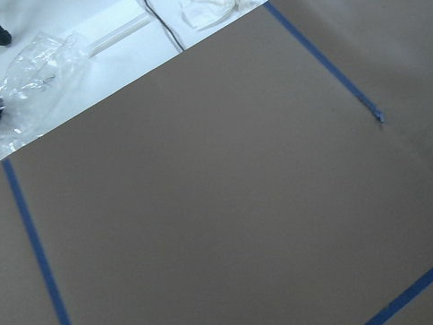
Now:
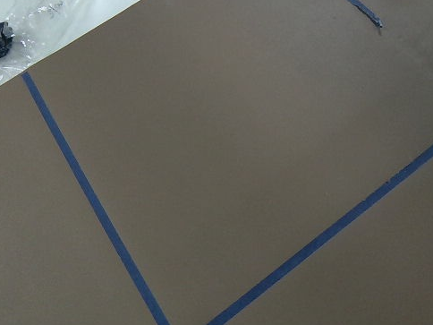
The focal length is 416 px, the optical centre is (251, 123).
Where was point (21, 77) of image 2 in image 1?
[2, 165]
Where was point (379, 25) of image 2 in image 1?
[381, 119]
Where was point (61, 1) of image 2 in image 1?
[54, 74]
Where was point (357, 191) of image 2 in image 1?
[352, 316]
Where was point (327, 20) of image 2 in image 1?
[325, 111]
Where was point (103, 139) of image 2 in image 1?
[81, 239]
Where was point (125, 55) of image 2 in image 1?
[111, 144]
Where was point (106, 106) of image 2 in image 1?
[87, 201]
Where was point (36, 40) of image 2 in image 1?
[26, 113]
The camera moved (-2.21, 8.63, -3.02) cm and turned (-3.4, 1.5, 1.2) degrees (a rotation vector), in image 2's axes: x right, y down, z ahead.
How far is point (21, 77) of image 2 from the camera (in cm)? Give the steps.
In image 1: (2, 165)
Lens distortion: small
Without the rotation = (2, 165) rotated by (3.4, -1.5, -1.2) degrees = (-11, 146)
Shift in y = 146 - 77 = 69 px
Pixels from centre = 146 - 123 = 23 px
Depth = (focal length * move down - pixels from centre * move ahead) / shift = (416 * 8.63 - 23 * (-3.02)) / 69 = (3590.08 - (-69.46)) / 69 = 3659.54 / 69 = 53.0 cm
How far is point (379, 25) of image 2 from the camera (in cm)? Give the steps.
In image 1: (381, 119)
Lens distortion: small
Without the rotation = (381, 119) rotated by (3.4, -1.5, -1.2) degrees = (369, 92)
Shift in y = 92 - 25 = 67 px
Pixels from centre = 92 - 123 = -31 px
Depth = (focal length * move down - pixels from centre * move ahead) / shift = (416 * 8.63 - (-31) * (-3.02)) / 67 = (3590.08 - 93.62) / 67 = 3496.46 / 67 = 52.2 cm
